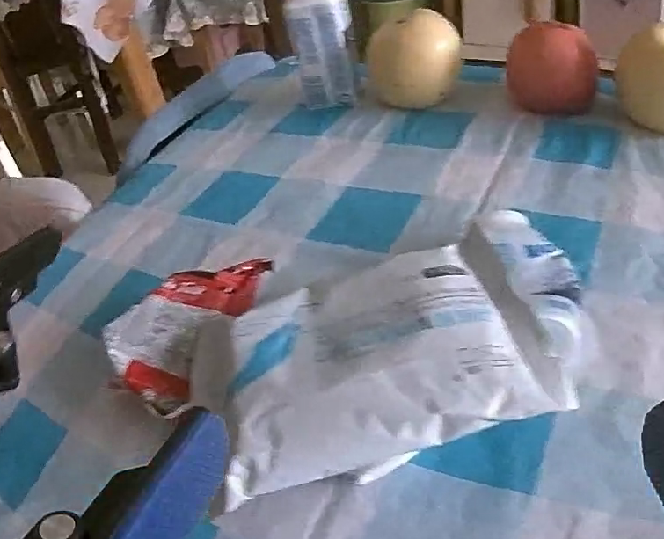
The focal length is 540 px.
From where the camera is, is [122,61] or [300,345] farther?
[122,61]

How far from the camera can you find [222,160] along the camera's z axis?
0.432 metres

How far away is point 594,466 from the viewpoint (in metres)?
0.182

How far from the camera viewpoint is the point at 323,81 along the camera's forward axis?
44.1 centimetres

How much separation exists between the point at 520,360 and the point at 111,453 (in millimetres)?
197

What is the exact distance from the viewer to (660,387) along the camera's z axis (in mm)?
196

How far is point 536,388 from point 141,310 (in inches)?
7.27

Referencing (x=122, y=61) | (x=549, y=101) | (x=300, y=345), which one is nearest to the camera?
(x=300, y=345)

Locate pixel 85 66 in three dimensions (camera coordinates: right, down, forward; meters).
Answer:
(-0.712, -0.549, 1.331)

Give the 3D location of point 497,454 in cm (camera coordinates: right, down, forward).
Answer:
(6.3, 7.4, 19.9)

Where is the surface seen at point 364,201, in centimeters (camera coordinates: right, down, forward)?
(2.0, -4.3, 34.3)

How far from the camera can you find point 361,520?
0.635 ft

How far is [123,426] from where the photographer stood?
0.253 metres

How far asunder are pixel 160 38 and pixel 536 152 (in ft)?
4.736

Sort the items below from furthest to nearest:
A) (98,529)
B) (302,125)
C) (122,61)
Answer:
(122,61) > (302,125) > (98,529)

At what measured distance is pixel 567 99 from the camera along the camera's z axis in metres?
0.353

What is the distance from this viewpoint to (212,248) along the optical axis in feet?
1.130

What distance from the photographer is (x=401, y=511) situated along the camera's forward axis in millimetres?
192

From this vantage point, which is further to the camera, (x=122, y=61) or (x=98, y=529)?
(x=122, y=61)

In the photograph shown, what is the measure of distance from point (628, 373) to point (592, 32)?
120.6 centimetres

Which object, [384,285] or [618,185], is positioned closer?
[384,285]

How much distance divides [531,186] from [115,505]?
0.982ft

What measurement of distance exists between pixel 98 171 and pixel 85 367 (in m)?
1.471
